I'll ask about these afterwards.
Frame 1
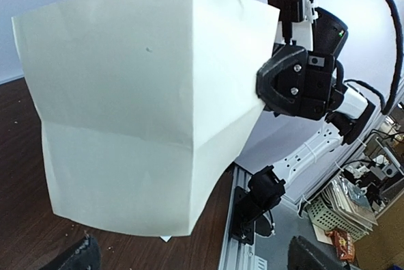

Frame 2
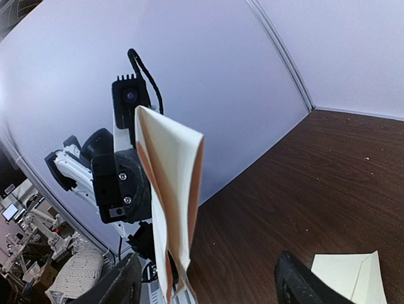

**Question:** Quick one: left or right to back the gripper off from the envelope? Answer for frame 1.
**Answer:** right

